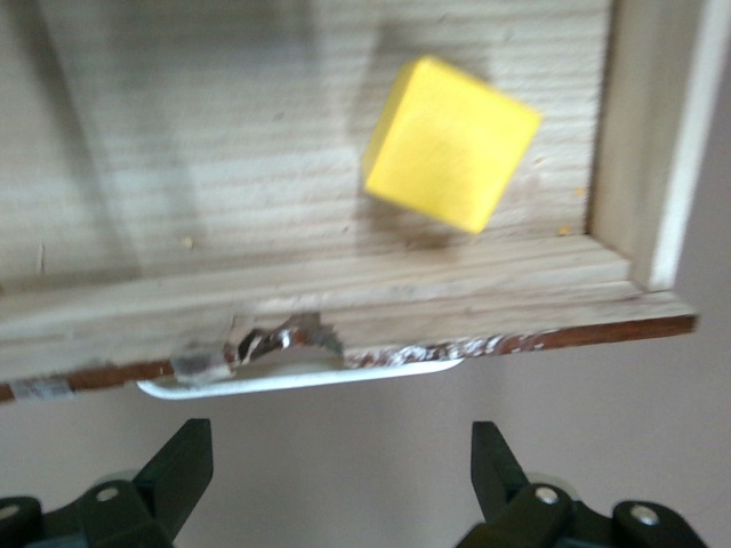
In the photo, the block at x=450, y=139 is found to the right of the gripper.
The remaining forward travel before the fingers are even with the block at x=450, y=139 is 2.3 inches.
